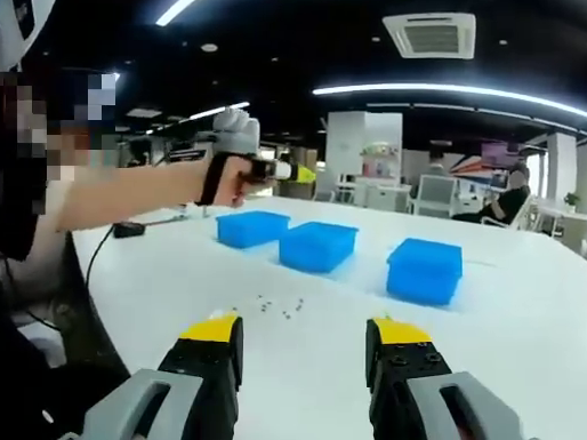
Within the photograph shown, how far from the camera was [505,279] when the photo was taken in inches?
13.65

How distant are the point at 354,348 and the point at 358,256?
0.298 metres

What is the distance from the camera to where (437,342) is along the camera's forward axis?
22.2 cm

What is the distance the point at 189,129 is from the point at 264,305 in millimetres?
4800

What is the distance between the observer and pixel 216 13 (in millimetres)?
1694

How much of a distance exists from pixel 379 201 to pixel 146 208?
130.25 inches

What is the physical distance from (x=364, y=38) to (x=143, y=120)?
4542mm

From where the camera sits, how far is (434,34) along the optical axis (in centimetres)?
146.6

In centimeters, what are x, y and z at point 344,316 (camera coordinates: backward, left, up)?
(-29.4, -6.5, -12.6)

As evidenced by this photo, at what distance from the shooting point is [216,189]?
333 millimetres

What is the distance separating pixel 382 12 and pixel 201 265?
244.8cm

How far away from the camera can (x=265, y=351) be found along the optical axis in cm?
22.2

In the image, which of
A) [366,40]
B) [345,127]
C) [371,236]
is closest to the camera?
[371,236]

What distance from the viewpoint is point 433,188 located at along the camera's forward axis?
2.339m

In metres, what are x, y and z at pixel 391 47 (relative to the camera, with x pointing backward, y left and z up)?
(-2.064, -1.097, 1.950)

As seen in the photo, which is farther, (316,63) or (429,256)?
(316,63)

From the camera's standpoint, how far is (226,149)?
13.41 inches

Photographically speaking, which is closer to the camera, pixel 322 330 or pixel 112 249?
pixel 322 330

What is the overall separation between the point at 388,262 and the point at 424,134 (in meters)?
4.451

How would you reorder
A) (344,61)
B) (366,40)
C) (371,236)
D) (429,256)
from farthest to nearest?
(344,61)
(366,40)
(371,236)
(429,256)

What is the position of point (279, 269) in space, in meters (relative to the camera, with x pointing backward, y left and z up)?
(-0.436, 0.026, -0.090)

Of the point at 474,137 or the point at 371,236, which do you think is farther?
the point at 474,137

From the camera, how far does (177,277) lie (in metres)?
0.362
